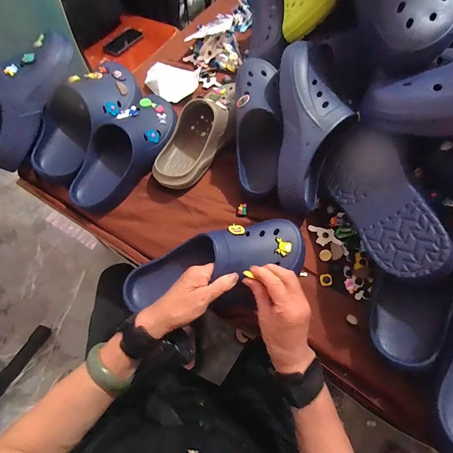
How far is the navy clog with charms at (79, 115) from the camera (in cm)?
50.0
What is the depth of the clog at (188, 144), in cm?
49.5
